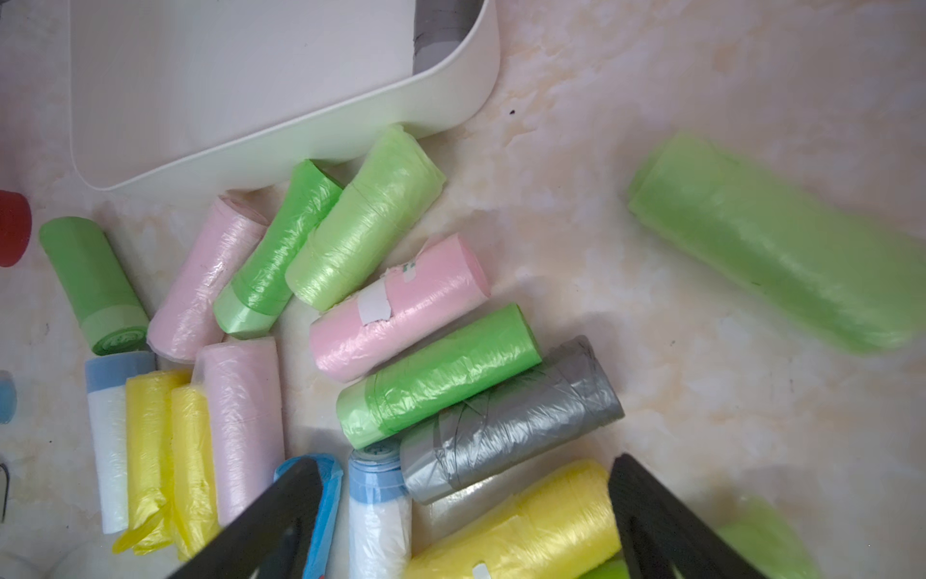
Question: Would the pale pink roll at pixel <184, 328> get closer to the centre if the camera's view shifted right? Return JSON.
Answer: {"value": "no"}

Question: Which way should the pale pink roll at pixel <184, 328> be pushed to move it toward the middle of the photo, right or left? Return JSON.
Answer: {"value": "right"}

